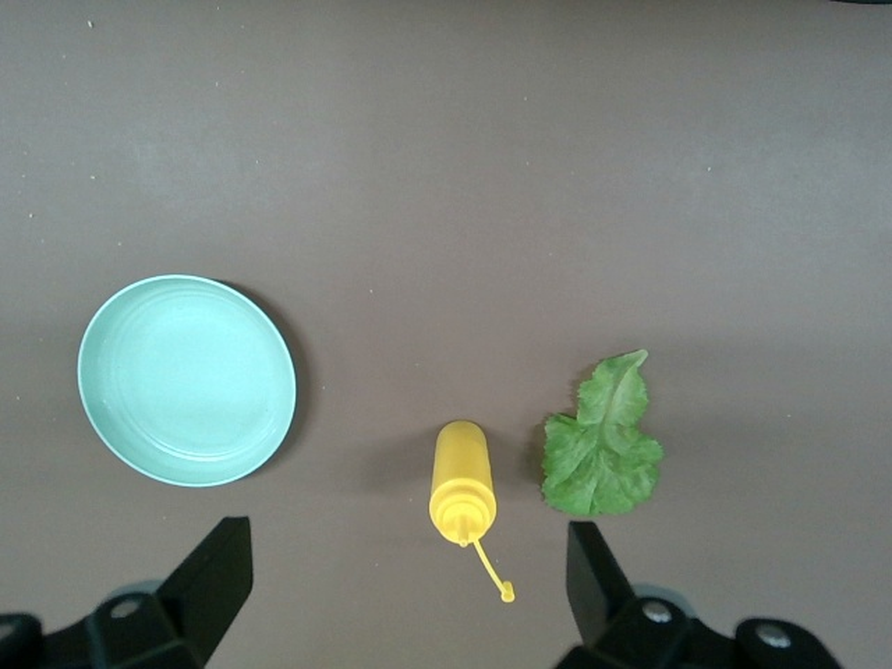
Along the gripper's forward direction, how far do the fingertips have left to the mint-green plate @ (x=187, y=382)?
34.3 centimetres along the approach axis.

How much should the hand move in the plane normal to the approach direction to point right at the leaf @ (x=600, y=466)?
In the gripper's frame, pointing the fingers straight at the leaf @ (x=600, y=466) calls for a shift of 15.5 centimetres to the right and 10.1 centimetres down.

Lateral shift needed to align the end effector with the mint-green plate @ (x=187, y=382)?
For the mint-green plate @ (x=187, y=382): 23.3 centimetres to the left.

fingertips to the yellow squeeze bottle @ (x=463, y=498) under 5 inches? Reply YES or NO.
NO

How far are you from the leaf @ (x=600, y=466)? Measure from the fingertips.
That's about 37.9 centimetres.

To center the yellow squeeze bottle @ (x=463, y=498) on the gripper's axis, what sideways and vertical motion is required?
In the end effector's frame, pointing the fingers straight at the yellow squeeze bottle @ (x=463, y=498) calls for a shift of 2.2 centimetres to the right and 7.5 centimetres down.

